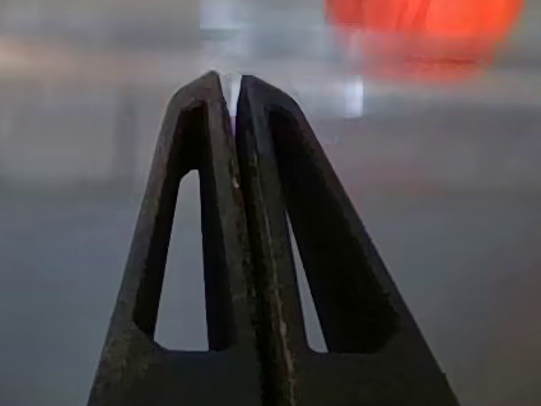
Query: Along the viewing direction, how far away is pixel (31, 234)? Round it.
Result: about 0.62 m
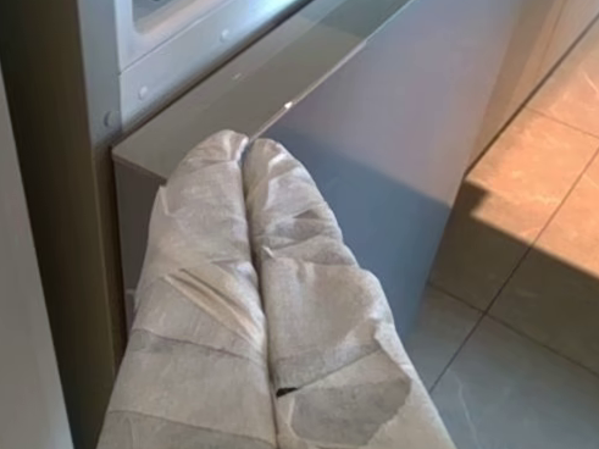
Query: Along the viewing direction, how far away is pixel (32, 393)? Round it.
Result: about 0.54 m
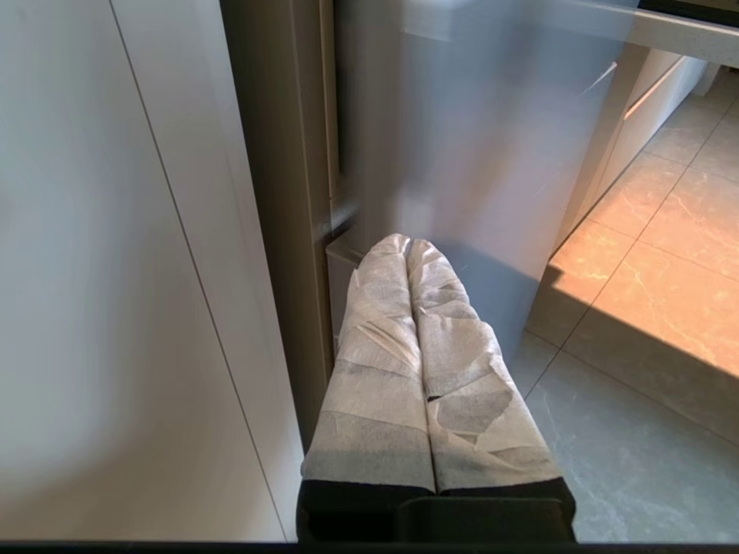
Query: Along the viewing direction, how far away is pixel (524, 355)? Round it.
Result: about 1.30 m
